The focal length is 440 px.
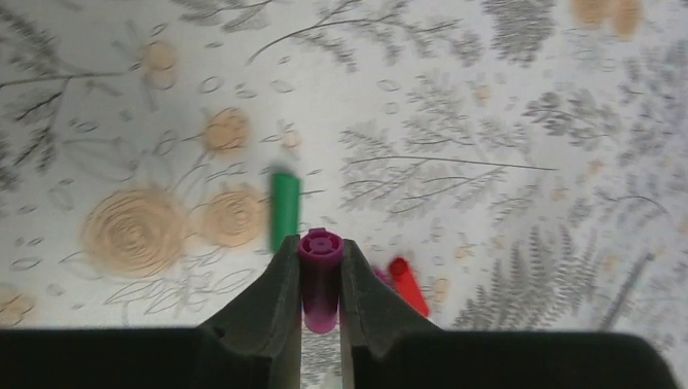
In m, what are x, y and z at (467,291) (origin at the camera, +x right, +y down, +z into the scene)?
(0.080, 0.063, 0.290)

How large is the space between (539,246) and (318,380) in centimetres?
18.0

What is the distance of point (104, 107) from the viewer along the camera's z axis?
15.9 cm

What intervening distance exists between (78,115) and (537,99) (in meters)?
0.24

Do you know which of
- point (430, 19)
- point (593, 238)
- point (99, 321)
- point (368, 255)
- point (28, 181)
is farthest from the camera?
point (593, 238)

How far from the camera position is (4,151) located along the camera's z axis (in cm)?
14.8

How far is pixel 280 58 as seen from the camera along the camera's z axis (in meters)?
0.19

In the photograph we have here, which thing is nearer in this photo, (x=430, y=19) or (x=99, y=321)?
(x=99, y=321)

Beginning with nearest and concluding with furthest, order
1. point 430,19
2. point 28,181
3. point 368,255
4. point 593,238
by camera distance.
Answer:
point 28,181, point 430,19, point 368,255, point 593,238

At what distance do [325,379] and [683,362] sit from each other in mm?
487

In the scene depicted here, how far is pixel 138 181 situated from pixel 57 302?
0.06 meters

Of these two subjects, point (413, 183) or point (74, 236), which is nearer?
point (74, 236)

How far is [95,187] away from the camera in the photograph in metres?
0.17

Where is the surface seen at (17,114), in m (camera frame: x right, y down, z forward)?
(-0.112, -0.027, 0.147)

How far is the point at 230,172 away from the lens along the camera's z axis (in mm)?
190

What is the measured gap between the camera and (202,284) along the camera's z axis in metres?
0.20

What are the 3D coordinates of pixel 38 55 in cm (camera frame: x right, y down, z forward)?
(-10.4, -4.7, 14.5)

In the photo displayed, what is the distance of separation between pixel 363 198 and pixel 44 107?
0.467 feet

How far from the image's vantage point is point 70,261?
0.17 meters

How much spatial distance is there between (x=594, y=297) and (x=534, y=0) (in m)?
0.25

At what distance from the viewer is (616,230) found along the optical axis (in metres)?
0.36

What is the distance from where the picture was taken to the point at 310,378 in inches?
9.61

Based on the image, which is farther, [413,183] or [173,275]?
[413,183]
